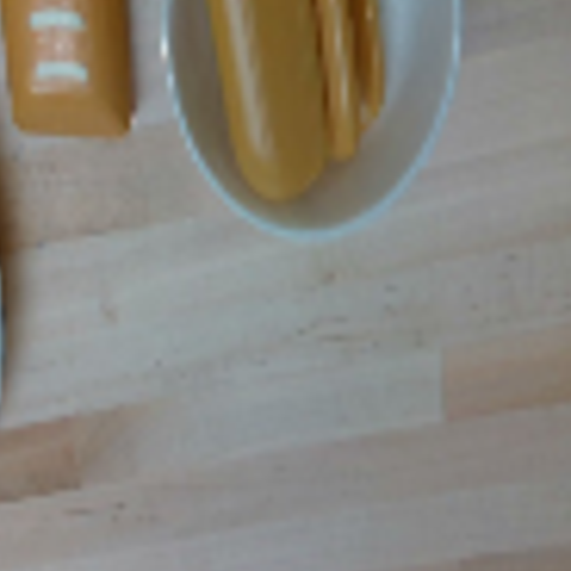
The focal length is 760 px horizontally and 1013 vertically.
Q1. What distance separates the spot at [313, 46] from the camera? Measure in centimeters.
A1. Approximately 29.3 cm.

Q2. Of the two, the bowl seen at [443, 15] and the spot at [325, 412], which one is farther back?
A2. The spot at [325, 412].

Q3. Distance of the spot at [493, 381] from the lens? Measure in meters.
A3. Approximately 0.389 m.

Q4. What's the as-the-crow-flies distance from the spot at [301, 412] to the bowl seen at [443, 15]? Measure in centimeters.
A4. Approximately 16.6 cm.

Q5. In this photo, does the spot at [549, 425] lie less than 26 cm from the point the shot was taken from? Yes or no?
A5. No.

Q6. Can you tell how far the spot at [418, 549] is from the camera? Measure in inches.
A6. Approximately 16.5 in.

